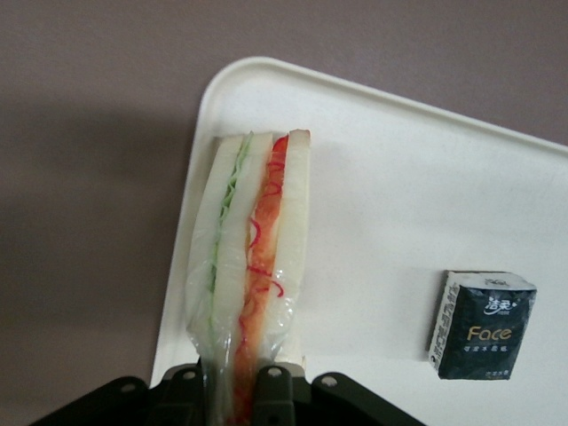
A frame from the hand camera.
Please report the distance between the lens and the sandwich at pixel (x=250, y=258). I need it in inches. 5.5
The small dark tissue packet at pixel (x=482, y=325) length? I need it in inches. 3.1
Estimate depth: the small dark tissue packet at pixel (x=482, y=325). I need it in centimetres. 22.5
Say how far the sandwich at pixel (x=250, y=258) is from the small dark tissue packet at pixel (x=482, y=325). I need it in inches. 6.9
